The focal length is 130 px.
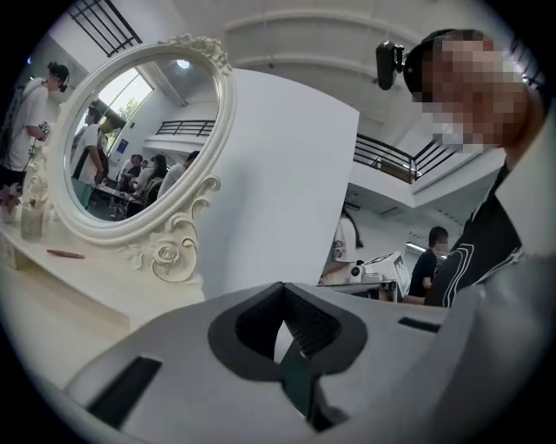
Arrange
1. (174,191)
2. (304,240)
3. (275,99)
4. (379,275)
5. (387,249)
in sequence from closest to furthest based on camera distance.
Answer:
1. (379,275)
2. (174,191)
3. (304,240)
4. (275,99)
5. (387,249)

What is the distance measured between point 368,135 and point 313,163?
2702mm

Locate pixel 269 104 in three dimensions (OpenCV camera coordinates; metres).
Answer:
(-0.074, -0.838, 0.761)

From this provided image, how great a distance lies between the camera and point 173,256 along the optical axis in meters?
0.27

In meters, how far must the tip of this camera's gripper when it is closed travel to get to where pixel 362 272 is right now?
0.17

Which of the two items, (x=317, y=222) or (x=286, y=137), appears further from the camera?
(x=286, y=137)

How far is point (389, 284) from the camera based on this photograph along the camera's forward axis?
0.15 meters

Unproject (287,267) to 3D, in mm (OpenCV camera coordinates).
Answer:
(31, 206, 548)

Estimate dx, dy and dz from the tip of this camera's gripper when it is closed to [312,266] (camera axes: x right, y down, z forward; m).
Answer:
(0.130, 0.146, 0.424)

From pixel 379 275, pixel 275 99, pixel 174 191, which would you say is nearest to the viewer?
pixel 379 275

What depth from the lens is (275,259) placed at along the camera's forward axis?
562 millimetres

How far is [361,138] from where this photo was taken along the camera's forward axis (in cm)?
208.3

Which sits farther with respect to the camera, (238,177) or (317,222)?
(238,177)

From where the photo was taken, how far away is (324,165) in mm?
615

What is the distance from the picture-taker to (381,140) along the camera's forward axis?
2.06m

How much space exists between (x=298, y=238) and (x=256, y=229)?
196 millimetres

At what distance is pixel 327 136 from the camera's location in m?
0.65

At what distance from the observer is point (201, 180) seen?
295 mm

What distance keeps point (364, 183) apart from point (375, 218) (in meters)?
1.32

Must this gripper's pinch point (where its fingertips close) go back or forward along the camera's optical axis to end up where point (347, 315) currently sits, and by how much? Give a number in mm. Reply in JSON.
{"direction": "back", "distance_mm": 53}

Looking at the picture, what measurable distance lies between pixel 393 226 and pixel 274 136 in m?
3.50

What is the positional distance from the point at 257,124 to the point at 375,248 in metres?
3.28

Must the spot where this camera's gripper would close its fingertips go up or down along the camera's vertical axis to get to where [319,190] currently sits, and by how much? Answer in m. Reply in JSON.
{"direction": "up", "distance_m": 0.195}

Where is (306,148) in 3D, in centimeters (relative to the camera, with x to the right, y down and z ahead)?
(14.1, -38.7, 64.7)

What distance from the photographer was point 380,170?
199.8 centimetres

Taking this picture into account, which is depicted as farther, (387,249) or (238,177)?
(387,249)

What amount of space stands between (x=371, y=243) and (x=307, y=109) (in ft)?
9.90
